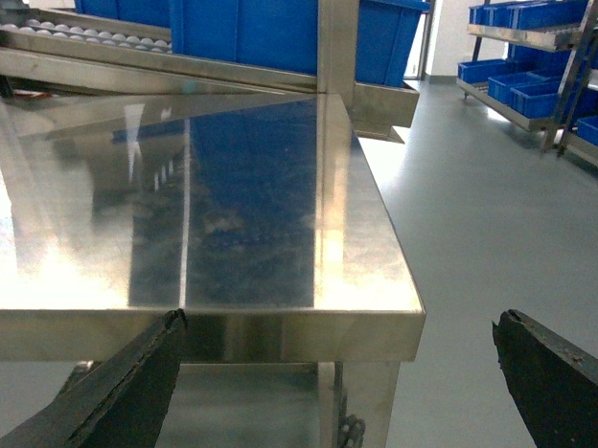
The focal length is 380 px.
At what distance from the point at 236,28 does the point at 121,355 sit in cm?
75.7

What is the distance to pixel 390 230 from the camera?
0.272 metres

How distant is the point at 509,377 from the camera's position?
0.091m

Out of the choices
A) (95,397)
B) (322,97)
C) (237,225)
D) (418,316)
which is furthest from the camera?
(322,97)

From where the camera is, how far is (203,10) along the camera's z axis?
0.710 meters

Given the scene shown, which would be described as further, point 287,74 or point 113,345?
point 287,74

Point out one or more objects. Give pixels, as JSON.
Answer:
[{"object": "roller conveyor", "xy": [77, 34]}]

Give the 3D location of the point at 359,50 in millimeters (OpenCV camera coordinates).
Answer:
(114, -328, 726)

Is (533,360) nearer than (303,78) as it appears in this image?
Yes

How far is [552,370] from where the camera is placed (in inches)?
3.06

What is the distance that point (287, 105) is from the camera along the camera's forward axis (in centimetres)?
61.6

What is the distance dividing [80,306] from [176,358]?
0.137m

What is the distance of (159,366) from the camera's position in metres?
0.087

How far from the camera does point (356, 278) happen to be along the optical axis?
0.222 meters

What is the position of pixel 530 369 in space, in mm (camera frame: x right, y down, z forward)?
(52, 33, 84)

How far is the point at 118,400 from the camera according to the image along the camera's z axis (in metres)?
0.073

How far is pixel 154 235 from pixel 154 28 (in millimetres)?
1066
